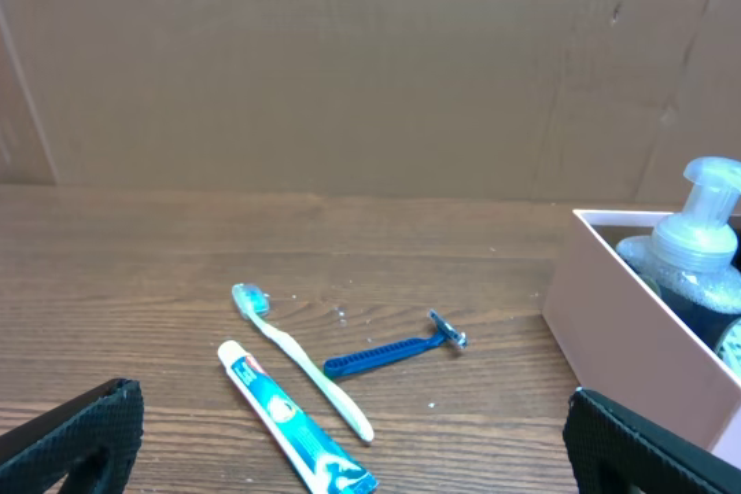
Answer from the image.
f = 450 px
1. What is the distance between the camera and the bottle located at [681, 255]?
Options: 0.174 m | 0.257 m
0.257 m
2. how far from the toothbrush located at [254, 306] are the gripper tips right now
Options: 0.149 m | 0.580 m | 0.294 m | 0.076 m
0.294 m
3. I need to center on the bottle located at [681, 255]. Shift left or right?
Options: right | left
right
4. Please estimate how far the blue razor located at [364, 361] lies ahead of the gripper tips along its pointing axis.
Options: 0.951 m | 0.550 m | 0.318 m | 0.184 m
0.184 m
5. Work out how far left or right the blue razor located at [364, 361] is from the claw. Answer in meters.
0.009 m right.
